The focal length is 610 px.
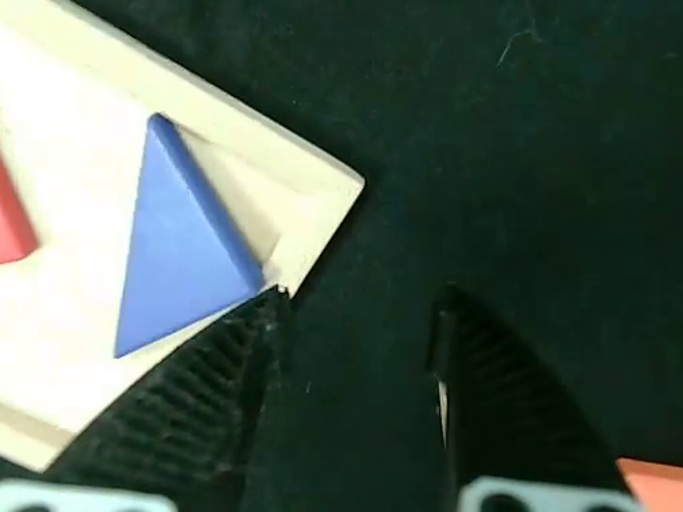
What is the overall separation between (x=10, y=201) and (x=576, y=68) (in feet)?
0.44

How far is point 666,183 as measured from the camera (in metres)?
0.15

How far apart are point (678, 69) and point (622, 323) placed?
65mm

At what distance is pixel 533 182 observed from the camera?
0.15m

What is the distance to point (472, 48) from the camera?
0.442ft

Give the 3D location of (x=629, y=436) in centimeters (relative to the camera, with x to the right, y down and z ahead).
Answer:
(8.2, 5.2, 17.5)

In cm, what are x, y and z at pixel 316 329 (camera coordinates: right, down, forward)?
(-0.7, 1.9, 16.2)

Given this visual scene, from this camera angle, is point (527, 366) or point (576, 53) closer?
point (527, 366)

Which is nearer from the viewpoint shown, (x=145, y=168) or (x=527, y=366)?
(x=527, y=366)

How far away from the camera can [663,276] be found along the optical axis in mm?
156

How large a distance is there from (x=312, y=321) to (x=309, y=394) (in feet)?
0.07

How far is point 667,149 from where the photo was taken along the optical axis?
5.65 inches

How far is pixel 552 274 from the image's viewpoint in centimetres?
15.6

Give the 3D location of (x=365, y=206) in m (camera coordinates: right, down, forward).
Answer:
(0.006, -0.012, 0.149)

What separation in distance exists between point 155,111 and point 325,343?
0.237ft

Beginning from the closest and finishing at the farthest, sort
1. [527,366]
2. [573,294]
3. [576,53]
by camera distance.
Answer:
[527,366] < [576,53] < [573,294]

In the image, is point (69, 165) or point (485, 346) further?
point (69, 165)

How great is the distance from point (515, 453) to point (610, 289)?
0.09 m

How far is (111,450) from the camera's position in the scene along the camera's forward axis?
87mm

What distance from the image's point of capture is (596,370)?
0.548 ft

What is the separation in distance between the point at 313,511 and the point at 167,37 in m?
0.14

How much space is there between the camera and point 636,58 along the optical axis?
0.445ft

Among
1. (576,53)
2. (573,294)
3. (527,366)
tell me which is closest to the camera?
(527,366)
